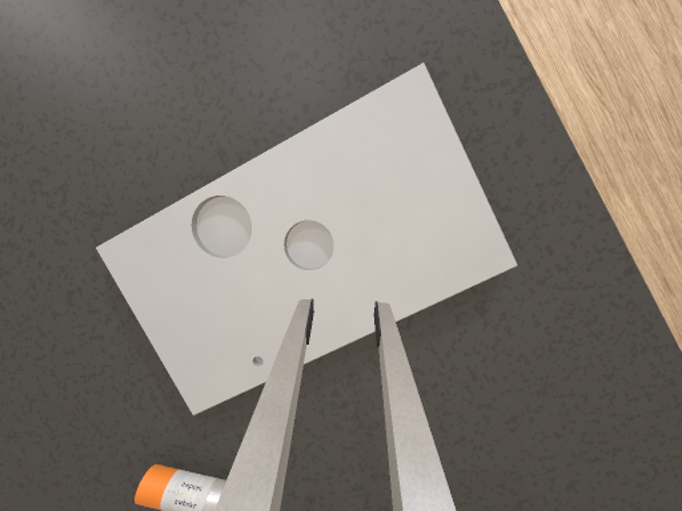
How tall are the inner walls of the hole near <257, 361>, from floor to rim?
5 mm
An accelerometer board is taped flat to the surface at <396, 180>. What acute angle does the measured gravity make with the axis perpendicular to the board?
0 deg
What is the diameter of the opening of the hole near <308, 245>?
28 mm
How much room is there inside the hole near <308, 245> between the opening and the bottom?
6 mm
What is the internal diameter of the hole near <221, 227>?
35 mm
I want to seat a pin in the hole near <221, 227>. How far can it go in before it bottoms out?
5 mm
